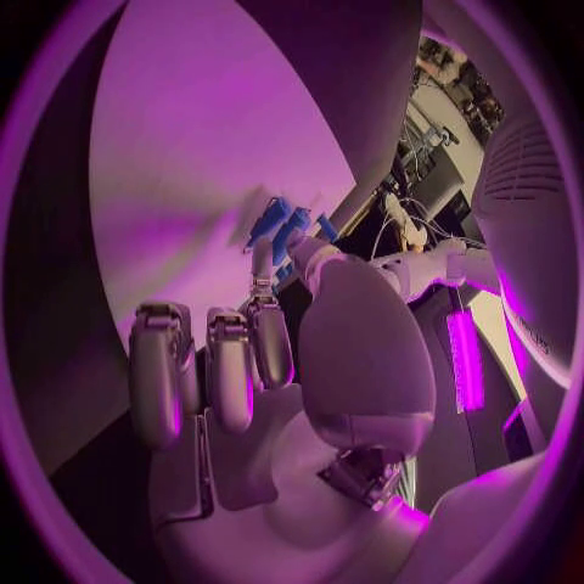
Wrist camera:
**Question:** How far does pixel (256, 191) lie from the point of view of this shot? Answer in cm.
**Answer:** 12.0

**Question:** closest to cam between pixel (183, 139) and pixel (215, 214)?
**Answer:** pixel (183, 139)

**Question:** Can you tell how far pixel (415, 280) is from the camera? Answer in cm.
**Answer:** 35.1

